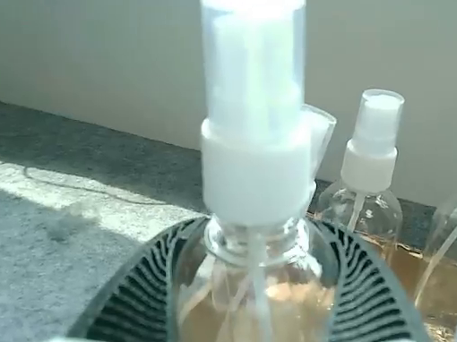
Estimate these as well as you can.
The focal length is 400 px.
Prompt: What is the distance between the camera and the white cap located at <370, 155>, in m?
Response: about 0.170 m

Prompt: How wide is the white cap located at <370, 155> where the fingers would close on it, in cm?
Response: about 1.8 cm

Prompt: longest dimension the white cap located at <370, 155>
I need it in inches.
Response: about 1.7 in

